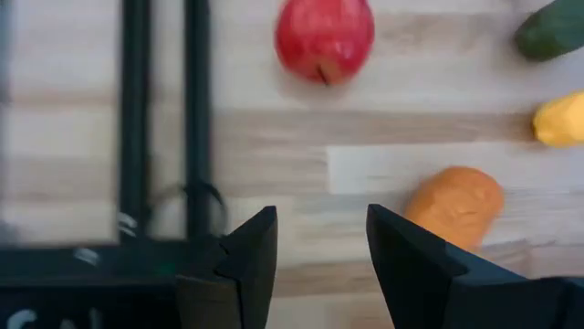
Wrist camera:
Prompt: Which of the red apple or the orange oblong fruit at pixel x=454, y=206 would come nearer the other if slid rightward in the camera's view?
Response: the red apple

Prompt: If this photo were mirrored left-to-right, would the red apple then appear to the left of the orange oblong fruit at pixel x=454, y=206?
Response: no

